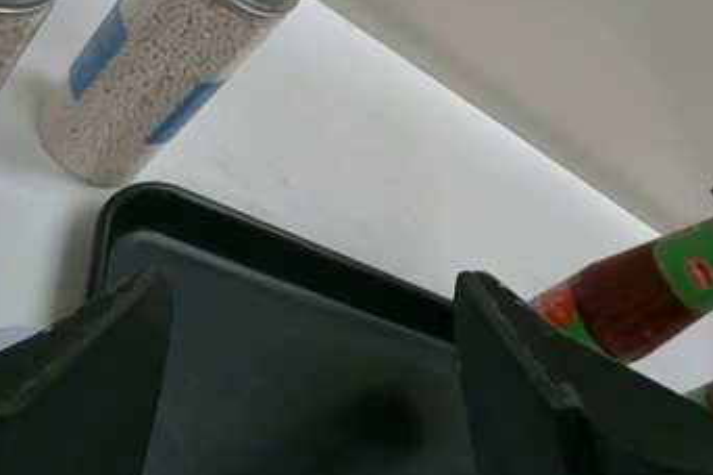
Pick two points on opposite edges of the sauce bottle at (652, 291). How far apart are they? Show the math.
Physical size ≈ 4.1 cm
Edge pixels: (629, 250), (676, 333)
Apparent size = √((676 − 629)² + (333 − 250)²) = 95 px
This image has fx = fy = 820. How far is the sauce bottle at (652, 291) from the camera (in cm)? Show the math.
Distance from the camera = focal length × physical size / apparent size = 820 × 4.1 / 95 = 35.4 cm
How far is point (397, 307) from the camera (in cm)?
49.2
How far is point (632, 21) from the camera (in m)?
0.683
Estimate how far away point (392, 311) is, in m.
0.493
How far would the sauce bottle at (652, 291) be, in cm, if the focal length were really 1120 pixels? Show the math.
Distance from the camera = focal length × physical size / apparent size = 1120 × 4.1 / 95 = 48.3 cm
